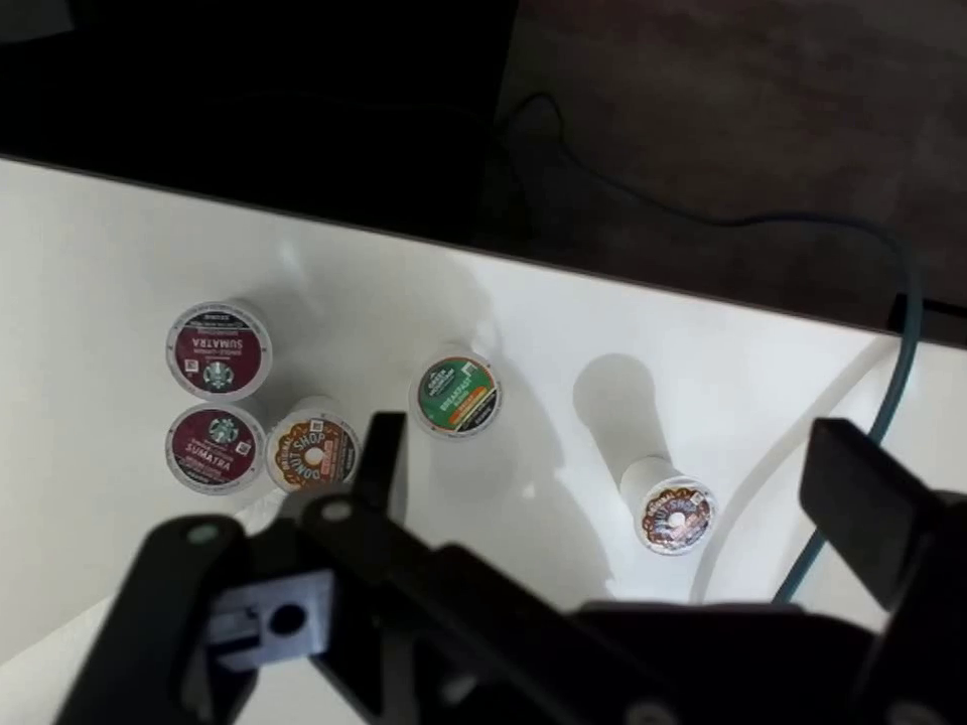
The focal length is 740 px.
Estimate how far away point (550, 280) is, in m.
0.42
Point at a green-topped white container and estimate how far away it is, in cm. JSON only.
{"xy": [456, 396], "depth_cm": 38.4}
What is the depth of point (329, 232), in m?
0.39
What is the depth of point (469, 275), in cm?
41.2
